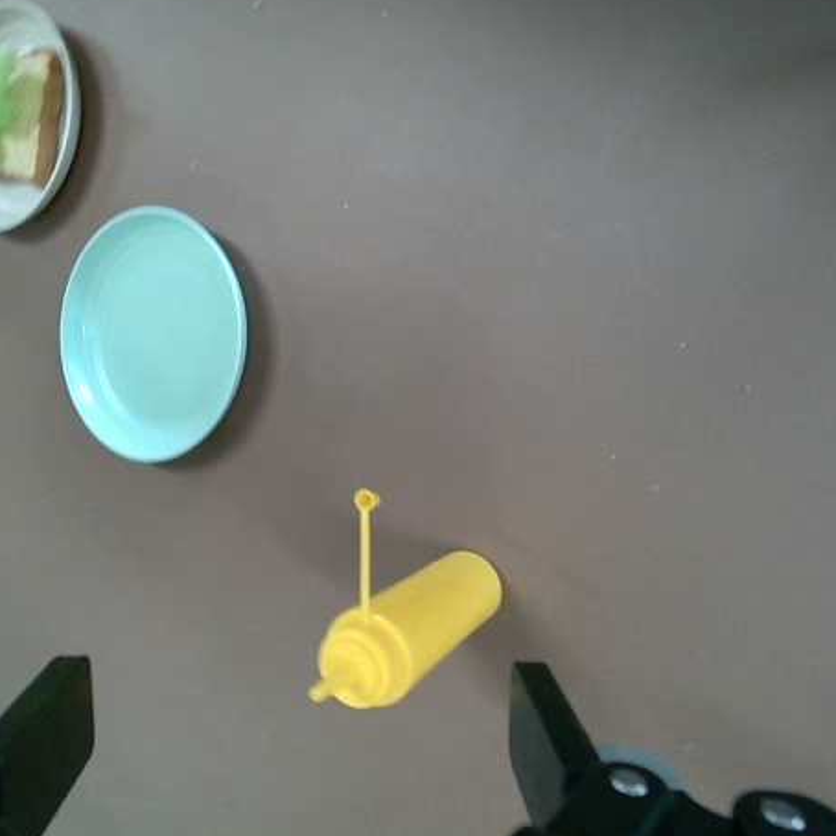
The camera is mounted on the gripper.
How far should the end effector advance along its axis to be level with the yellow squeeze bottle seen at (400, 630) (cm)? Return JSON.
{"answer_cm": 16.7}
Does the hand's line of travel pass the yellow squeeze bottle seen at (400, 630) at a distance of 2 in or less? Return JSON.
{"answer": false}
